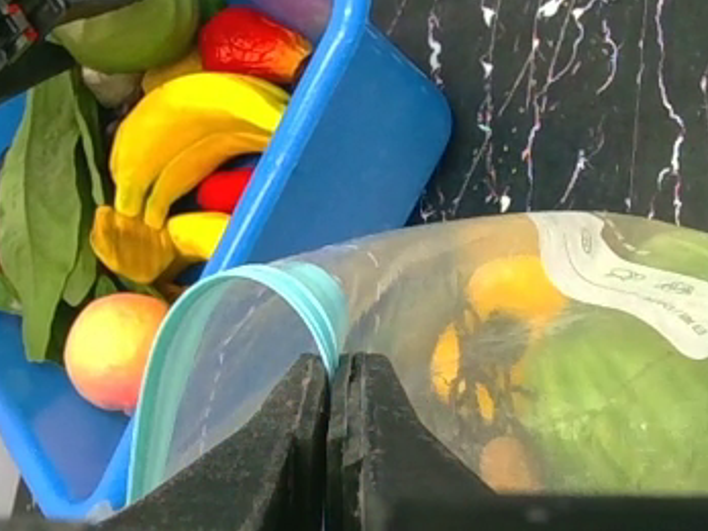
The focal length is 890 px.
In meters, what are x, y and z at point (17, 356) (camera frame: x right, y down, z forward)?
(-0.212, 0.057, 0.564)

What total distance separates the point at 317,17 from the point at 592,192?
0.181 m

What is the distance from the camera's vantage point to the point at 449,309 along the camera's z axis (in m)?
0.178

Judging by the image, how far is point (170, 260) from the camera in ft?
1.886

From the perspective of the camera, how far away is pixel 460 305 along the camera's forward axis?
7.09 inches

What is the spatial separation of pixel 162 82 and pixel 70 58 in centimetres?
6.1

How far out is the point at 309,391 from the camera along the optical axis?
12.9 cm

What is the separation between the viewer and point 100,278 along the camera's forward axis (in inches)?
22.19

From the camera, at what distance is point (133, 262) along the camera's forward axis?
0.550 metres

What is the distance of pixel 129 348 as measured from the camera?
1.688 ft

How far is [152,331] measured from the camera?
0.526 m

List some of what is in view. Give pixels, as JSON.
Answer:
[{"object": "clear zip-top bag", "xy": [658, 387]}]

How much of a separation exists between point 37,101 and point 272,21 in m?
0.178

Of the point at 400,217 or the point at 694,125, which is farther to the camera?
the point at 400,217

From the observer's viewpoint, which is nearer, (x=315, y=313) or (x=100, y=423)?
(x=315, y=313)

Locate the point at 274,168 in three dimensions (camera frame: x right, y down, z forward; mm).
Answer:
(-34, -42, 389)

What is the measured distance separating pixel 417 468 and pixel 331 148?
1.073ft

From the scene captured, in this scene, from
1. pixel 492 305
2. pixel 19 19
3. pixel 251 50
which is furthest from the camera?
pixel 251 50
